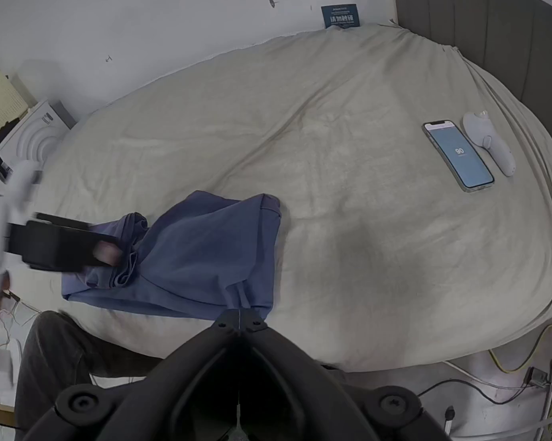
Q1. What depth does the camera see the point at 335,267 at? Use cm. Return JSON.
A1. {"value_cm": 24.9}

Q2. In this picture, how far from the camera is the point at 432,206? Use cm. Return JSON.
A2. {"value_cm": 25.6}

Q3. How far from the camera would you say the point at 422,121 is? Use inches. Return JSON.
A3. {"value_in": 13.1}

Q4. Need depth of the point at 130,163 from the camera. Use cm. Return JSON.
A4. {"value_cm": 46.4}

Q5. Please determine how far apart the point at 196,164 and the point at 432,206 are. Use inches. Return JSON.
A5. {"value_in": 15.3}

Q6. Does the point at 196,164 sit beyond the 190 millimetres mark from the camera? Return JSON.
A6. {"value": true}

